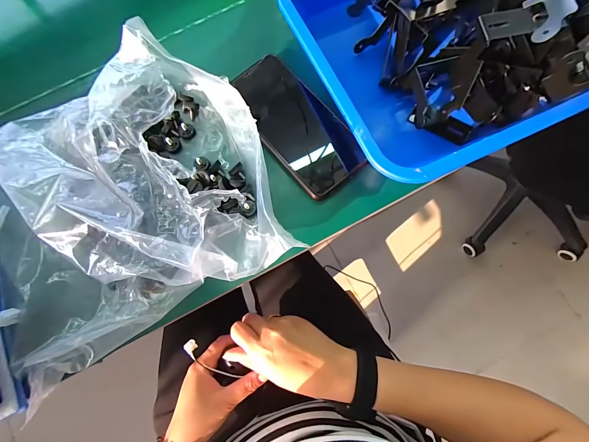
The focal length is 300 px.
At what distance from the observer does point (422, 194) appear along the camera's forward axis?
1.12m

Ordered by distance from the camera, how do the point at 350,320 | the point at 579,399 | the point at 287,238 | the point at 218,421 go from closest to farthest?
1. the point at 287,238
2. the point at 218,421
3. the point at 350,320
4. the point at 579,399

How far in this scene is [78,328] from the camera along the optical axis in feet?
0.85

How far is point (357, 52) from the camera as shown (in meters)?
0.35

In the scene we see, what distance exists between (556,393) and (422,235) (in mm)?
610

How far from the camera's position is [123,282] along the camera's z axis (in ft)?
0.87

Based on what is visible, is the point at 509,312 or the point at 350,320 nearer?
the point at 350,320

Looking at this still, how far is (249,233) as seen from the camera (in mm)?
230

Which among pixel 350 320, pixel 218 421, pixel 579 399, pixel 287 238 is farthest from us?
pixel 579 399

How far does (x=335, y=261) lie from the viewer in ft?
3.42

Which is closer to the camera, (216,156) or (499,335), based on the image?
(216,156)

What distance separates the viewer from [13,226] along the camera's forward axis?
0.882 ft

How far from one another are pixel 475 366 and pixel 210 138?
109.1 cm

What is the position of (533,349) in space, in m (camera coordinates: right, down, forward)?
(0.757, 0.413, 1.002)

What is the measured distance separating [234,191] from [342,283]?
88.9 cm

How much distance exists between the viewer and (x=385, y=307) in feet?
3.38

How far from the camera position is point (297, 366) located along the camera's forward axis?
308mm

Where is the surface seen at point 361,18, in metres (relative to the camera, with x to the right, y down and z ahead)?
(0.076, -0.233, 0.369)

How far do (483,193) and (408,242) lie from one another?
11.86 inches

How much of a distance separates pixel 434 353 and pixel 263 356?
0.89 m

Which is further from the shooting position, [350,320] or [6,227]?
[350,320]

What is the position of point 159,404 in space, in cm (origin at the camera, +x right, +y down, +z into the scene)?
(-20.7, 28.1, 43.5)

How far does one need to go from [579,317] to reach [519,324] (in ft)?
0.59
